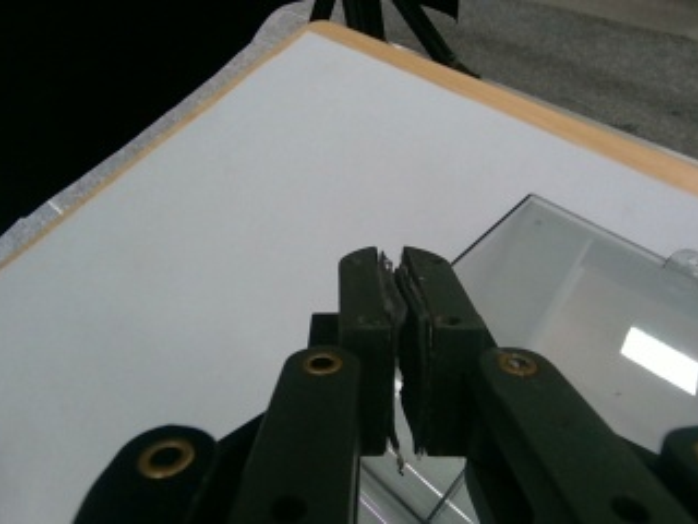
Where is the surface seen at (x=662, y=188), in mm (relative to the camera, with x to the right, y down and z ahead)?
(190, -44, 285)

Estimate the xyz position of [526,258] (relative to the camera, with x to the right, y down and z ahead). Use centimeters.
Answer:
(10.2, -0.2, 27.1)

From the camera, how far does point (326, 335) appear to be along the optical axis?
0.089 metres

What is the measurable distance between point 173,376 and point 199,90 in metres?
1.173

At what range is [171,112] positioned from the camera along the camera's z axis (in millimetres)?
1239

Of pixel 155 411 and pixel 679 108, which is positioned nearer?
pixel 155 411

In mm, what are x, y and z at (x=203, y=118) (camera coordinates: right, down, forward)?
(-121, -119, 396)

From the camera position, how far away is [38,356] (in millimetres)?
301

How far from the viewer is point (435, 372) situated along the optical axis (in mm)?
77

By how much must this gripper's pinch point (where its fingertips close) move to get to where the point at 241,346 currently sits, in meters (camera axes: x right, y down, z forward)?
(-0.073, 0.043, 0.167)

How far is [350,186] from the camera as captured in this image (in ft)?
1.080

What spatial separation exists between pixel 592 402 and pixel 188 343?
0.223 metres

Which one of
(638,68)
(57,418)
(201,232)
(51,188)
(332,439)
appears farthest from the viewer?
(638,68)

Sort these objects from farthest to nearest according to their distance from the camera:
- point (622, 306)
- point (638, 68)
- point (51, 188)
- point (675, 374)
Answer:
1. point (638, 68)
2. point (51, 188)
3. point (622, 306)
4. point (675, 374)

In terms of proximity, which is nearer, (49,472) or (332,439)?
(332,439)

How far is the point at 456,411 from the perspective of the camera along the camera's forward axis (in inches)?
3.07

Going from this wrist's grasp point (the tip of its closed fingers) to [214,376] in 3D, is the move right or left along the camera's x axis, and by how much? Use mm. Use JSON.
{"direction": "left", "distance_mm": 86}

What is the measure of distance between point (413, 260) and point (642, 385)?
0.633 ft

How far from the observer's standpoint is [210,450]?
5.7 cm

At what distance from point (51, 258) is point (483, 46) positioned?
1384 mm

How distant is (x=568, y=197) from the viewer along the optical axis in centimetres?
29.3

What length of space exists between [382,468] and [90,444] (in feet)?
0.542

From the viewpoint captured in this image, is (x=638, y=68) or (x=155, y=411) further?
(x=638, y=68)

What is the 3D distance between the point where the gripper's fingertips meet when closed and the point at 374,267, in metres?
0.016

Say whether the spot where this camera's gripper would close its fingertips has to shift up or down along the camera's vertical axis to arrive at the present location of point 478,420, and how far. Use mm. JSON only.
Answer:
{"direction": "down", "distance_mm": 18}

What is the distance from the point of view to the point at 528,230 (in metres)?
0.280

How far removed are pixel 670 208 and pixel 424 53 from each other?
4.310 feet
